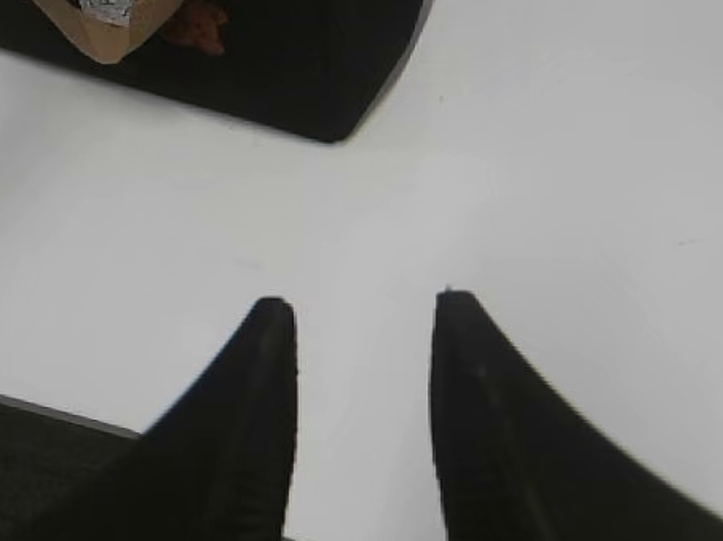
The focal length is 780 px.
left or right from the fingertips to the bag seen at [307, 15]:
Left.
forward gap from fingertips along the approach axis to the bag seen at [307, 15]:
27 cm.
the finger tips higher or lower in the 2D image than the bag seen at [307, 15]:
Lower.
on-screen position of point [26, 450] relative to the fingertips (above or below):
Below.
